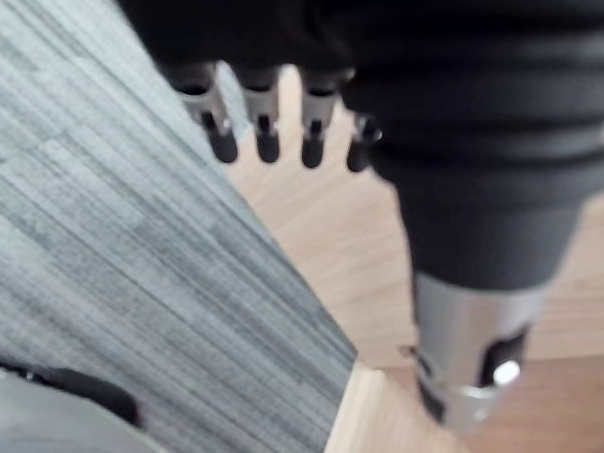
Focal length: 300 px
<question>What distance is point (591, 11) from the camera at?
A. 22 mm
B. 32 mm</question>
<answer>B. 32 mm</answer>
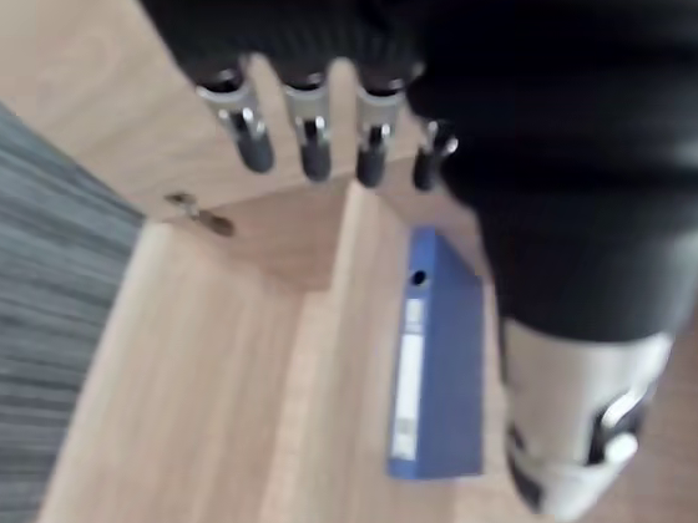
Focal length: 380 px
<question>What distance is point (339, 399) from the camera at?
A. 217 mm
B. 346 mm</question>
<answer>B. 346 mm</answer>
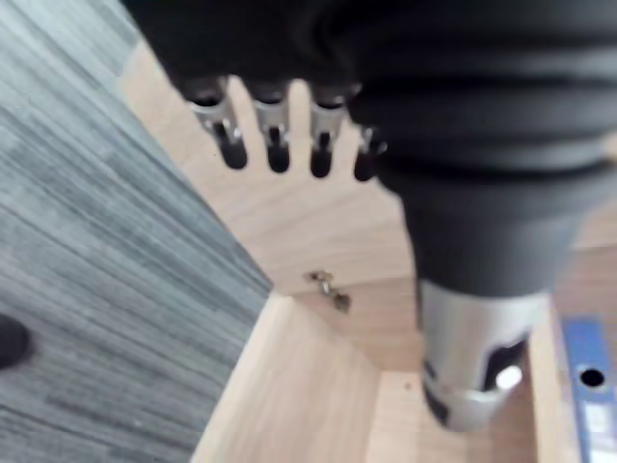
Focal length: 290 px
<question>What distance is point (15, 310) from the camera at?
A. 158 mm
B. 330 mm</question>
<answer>B. 330 mm</answer>
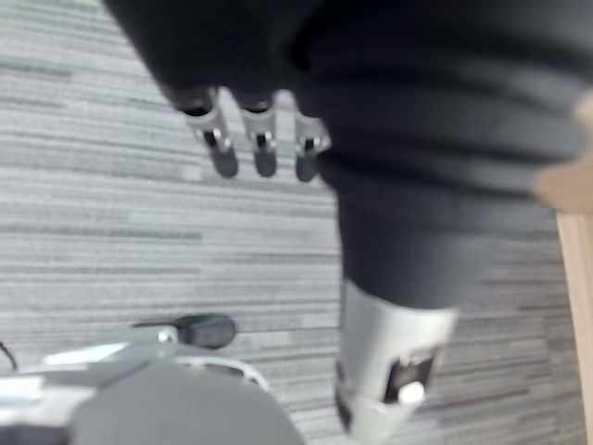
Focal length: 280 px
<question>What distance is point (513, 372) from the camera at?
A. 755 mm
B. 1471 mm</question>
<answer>A. 755 mm</answer>
